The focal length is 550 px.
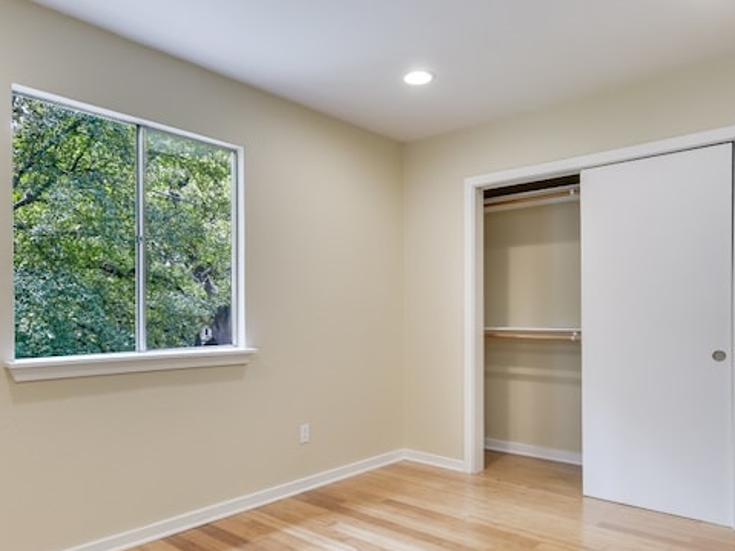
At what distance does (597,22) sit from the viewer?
2.71 metres

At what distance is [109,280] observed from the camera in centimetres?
270

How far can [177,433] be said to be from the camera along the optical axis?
2.87 metres

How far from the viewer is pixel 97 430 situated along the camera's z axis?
255cm

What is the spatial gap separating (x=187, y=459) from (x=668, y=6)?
325cm

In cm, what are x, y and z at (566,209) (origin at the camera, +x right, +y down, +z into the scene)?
(159, -52, 445)

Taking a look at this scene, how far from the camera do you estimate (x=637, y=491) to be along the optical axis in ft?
10.7

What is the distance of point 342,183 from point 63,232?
196 cm

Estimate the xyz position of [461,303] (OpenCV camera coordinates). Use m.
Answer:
(0.70, 0.21, 4.12)

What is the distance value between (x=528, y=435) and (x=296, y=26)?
3584mm

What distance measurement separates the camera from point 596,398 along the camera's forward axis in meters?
3.49

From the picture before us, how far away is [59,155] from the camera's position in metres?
2.60

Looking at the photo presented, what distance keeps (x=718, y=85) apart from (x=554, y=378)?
2351 mm

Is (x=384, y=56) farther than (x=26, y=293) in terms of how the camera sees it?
Yes

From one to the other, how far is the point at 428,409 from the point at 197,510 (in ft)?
6.52

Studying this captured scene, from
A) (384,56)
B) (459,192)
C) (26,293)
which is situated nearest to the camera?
(26,293)

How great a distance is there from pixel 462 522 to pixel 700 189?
2.30m

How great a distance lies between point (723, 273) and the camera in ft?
10.0

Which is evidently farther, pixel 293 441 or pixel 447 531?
pixel 293 441

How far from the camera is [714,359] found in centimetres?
307

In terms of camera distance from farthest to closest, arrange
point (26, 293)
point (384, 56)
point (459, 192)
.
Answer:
point (459, 192) > point (384, 56) > point (26, 293)

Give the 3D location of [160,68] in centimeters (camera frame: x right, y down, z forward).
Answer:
(-110, -110, 295)

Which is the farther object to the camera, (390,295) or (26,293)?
(390,295)
